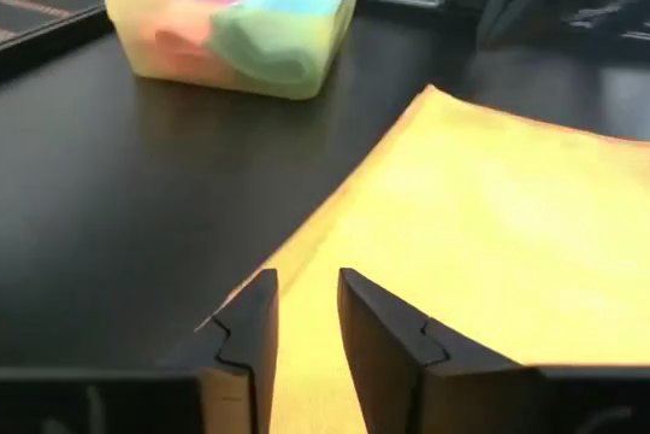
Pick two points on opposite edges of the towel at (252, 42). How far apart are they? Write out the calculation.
Physical size ≈ 8.9 cm
Edges: (211, 36), (328, 53)
Size in the image = √((328 - 211)² + (53 - 36)²) = 118 px
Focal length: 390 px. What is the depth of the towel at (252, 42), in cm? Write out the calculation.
Depth = focal length × physical size / size in the image = 390 × 8.9 / 118 = 29.4 cm
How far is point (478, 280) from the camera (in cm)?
18.8
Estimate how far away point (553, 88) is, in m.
0.336
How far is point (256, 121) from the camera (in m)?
0.291
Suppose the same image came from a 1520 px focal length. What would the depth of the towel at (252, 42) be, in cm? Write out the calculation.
Depth = focal length × physical size / size in the image = 1520 × 8.9 / 118 = 114.6 cm
